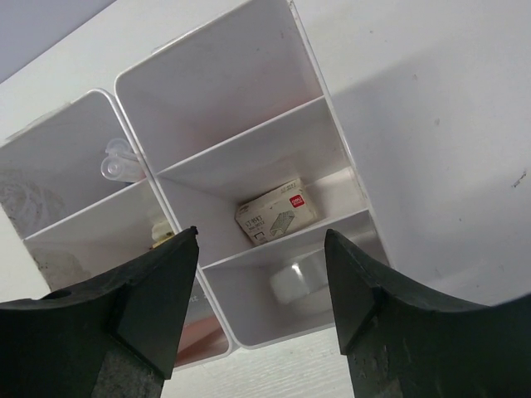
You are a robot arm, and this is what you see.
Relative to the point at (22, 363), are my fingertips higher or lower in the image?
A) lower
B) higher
B
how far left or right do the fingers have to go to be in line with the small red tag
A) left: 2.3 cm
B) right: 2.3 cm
B
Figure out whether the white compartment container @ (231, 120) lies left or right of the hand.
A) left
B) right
A
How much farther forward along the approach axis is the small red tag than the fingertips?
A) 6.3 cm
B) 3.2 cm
A
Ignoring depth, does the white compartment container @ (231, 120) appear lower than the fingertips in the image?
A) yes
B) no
B
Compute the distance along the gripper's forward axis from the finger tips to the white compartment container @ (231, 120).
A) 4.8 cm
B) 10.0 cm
B
